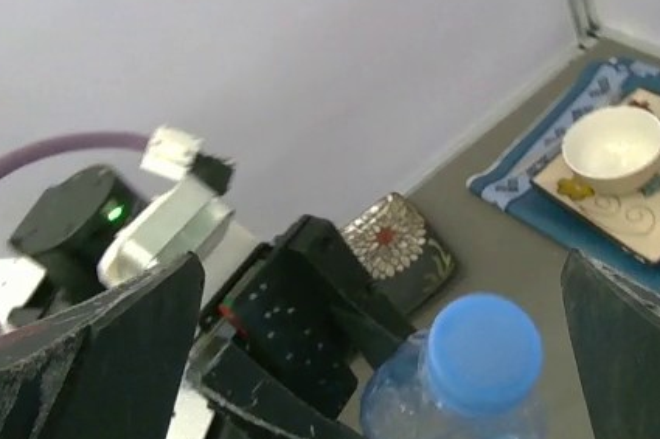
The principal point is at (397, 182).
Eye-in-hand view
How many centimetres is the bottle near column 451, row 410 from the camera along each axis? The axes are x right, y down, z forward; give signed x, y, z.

(1.5, 6.3, 16.8)

